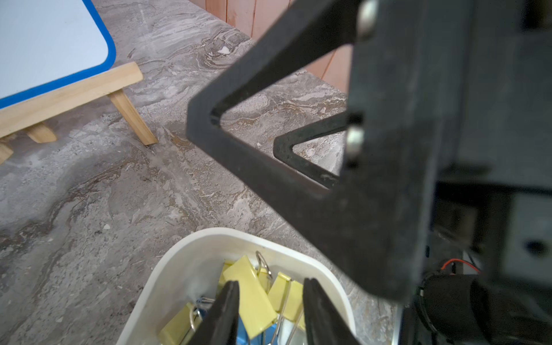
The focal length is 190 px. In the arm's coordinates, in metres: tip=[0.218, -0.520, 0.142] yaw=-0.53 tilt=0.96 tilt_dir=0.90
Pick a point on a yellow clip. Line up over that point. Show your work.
Yellow clip: pixel (257, 314)
Going straight down, the gripper lands at: (252, 284)
Offset right in the picture ≈ 0.004 m
Offset up in the picture ≈ -0.019 m
Picture right, in the arm's axes = (cos(yaw), sin(yaw)) = (cos(-0.53), sin(-0.53)) = (0.863, -0.506)
Picture up, in the arm's axes = (-sin(yaw), cos(yaw)) = (0.506, 0.863)
Move = offset right × picture right + offset up × picture up = 0.004 × (0.863, -0.506) + (-0.019) × (0.506, 0.863) = (-0.006, -0.018) m
Goal = tip + move = (0.218, -0.520) + (-0.006, -0.018) = (0.212, -0.538) m
Distance to move = √((-0.006)² + (-0.018)²) = 0.019 m
Lined up before moving (within 0.02 m)? 0.019 < 0.02, so yes
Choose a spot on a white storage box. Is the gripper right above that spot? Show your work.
White storage box: pixel (182, 279)
Going straight down, the gripper lands at: (252, 284)
Offset right in the picture ≈ -0.060 m
Offset up in the picture ≈ 0.004 m
Picture right, in the arm's axes = (cos(yaw), sin(yaw)) = (cos(-0.53), sin(-0.53)) = (0.863, -0.506)
Picture up, in the arm's axes = (-sin(yaw), cos(yaw)) = (0.506, 0.863)
Move = offset right × picture right + offset up × picture up = -0.060 × (0.863, -0.506) + 0.004 × (0.506, 0.863) = (-0.050, 0.034) m
Goal = tip + move = (0.218, -0.520) + (-0.050, 0.034) = (0.168, -0.486) m
Distance to move = √((-0.050)² + 0.034²) = 0.060 m
Lined up (within 0.02 m)? 0.060 ≥ 0.02, so no
